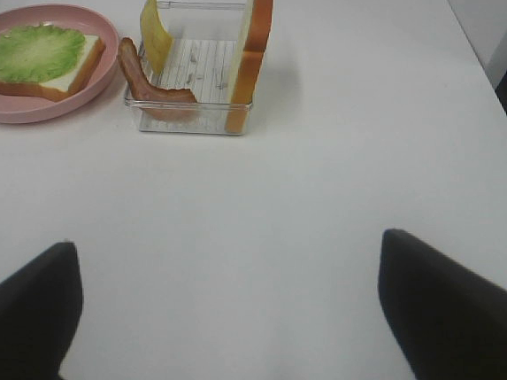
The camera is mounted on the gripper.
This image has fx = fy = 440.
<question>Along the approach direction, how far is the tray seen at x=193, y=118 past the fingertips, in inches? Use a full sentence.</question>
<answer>Counting only the direction the gripper points, the tray seen at x=193, y=118 is ahead of the jaw tips by 13.3 in.</answer>
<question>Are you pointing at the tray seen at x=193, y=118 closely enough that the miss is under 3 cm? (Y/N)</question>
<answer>N</answer>
